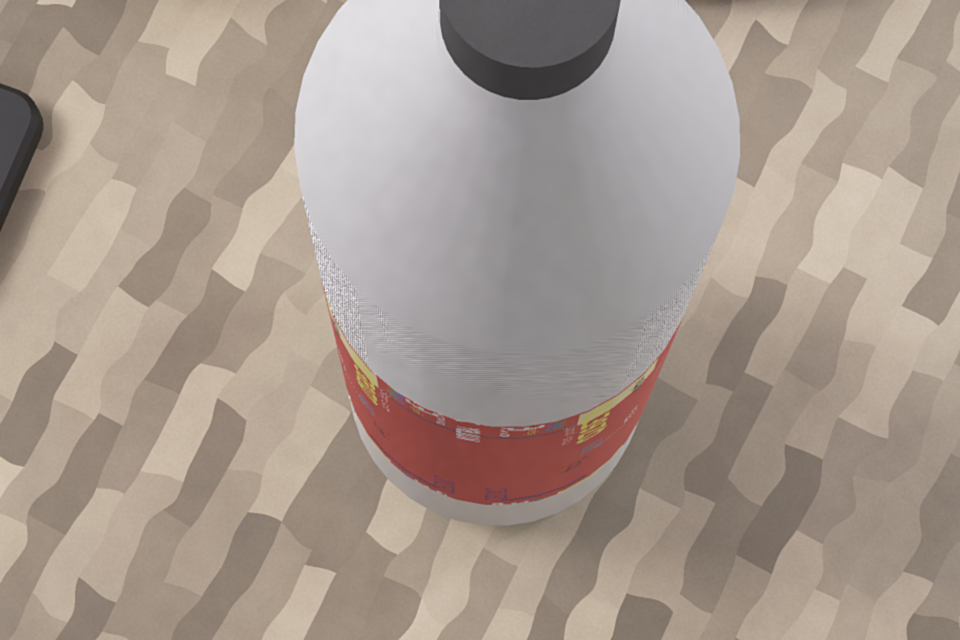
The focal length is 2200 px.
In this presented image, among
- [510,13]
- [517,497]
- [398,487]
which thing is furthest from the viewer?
[398,487]

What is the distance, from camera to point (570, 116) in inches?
14.96

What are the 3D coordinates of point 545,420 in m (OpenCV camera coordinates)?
(0.015, 0.023, 0.496)

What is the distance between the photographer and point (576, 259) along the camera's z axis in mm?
407

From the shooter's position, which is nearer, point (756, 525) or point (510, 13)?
point (510, 13)

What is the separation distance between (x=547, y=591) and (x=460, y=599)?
26 millimetres

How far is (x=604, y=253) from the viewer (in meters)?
0.41

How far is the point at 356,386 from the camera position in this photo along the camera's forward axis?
0.55 metres

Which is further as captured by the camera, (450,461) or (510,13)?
(450,461)

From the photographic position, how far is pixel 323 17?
0.69 metres

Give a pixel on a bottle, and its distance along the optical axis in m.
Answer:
(510, 231), 0.399 m

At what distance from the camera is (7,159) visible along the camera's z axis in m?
0.66

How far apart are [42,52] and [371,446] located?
0.551 ft

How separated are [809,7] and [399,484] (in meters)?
0.20

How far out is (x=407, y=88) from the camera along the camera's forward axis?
1.284 feet

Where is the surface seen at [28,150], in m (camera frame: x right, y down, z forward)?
(-0.137, -0.051, 0.666)

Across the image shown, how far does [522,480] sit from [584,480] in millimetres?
45

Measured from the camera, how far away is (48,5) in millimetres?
687
